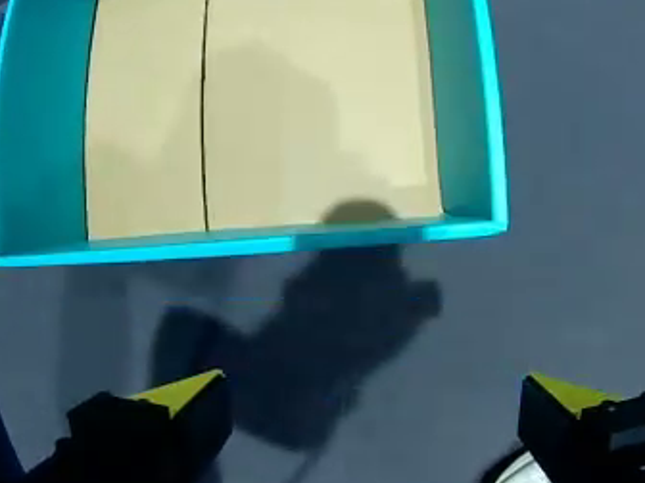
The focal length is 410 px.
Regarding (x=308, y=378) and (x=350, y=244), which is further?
(x=308, y=378)

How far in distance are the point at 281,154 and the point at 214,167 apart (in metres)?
0.06

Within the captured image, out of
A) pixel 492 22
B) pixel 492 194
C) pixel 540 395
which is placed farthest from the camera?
pixel 492 22

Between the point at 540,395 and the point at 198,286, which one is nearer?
the point at 540,395

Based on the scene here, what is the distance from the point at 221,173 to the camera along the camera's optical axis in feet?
1.17

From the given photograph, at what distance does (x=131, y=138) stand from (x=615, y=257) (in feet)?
1.64

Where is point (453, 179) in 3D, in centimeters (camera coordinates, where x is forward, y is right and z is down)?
(29.0, 9.7, -4.7)

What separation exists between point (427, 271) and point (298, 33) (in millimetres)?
247

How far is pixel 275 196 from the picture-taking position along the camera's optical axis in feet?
1.16

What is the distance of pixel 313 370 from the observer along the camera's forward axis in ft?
1.21

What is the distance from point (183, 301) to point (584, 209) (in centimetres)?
39.7

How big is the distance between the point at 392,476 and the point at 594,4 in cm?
55.4

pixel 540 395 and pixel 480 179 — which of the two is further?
pixel 480 179

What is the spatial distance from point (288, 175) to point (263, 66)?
0.10 meters

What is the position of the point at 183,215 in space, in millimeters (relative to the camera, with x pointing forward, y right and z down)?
(364, -131, -23)

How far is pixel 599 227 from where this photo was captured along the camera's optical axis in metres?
0.33

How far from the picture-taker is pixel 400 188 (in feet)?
1.13

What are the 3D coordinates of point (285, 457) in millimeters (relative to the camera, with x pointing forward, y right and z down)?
(381, -47, 223)

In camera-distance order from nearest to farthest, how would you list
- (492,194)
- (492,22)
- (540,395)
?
(540,395)
(492,194)
(492,22)

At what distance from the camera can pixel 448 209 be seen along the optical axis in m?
0.32

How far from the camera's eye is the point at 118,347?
388 mm

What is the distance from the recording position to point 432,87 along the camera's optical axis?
1.093ft

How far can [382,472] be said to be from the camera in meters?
0.37
